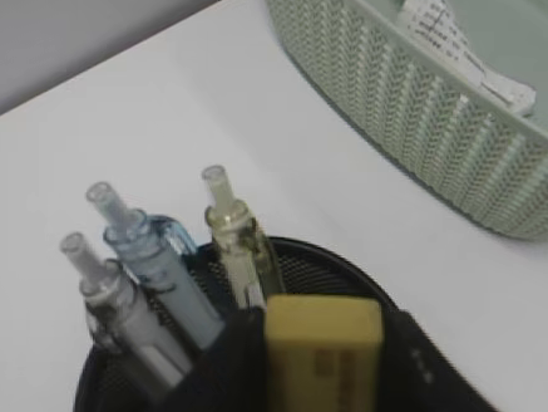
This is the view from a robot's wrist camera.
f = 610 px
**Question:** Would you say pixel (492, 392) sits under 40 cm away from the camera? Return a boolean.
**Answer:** true

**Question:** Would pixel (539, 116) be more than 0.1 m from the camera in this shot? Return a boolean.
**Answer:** true

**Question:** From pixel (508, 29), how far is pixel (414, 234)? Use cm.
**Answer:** 13.6 cm

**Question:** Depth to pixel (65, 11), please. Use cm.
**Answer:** 28.5 cm

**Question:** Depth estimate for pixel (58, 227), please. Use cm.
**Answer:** 27.4 cm

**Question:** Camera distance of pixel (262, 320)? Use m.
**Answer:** 0.112 m

